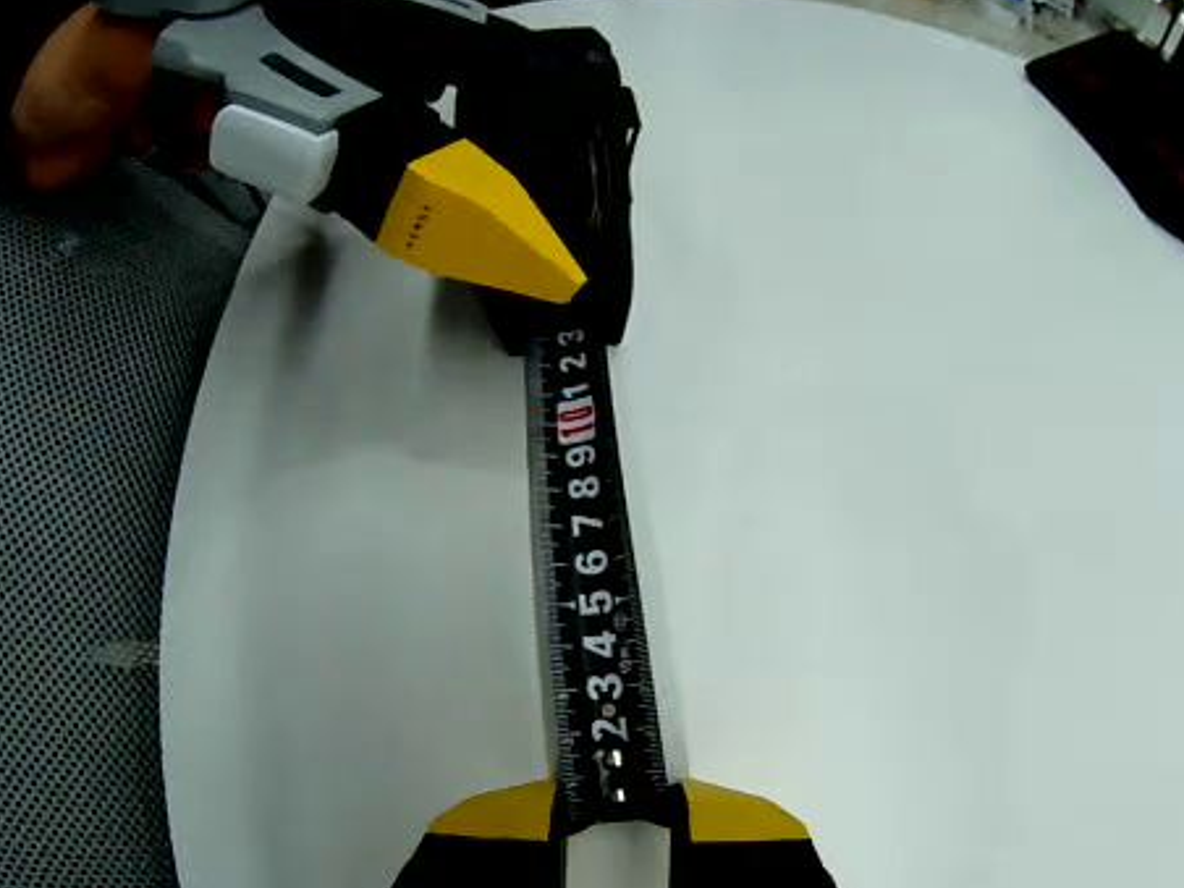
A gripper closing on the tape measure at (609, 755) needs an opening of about 2.2 centimeters.
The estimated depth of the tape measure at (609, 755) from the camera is 10.9 centimeters.
